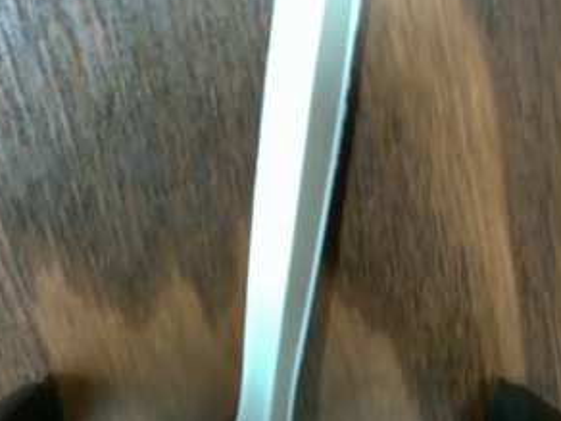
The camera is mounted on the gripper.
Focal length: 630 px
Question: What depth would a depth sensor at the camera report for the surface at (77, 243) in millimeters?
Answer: 93

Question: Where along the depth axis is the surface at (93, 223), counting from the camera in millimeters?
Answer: 92

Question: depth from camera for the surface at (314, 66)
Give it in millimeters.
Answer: 86

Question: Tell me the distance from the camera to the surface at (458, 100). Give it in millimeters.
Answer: 88

